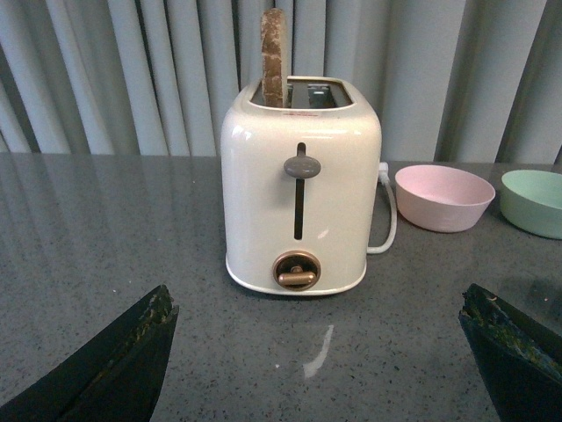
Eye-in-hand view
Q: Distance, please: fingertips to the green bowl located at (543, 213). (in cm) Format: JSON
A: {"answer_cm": 41.4}
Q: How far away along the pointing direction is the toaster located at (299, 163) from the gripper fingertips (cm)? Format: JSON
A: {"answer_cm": 13.3}
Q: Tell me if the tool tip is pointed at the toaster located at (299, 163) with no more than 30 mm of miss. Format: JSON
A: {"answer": true}
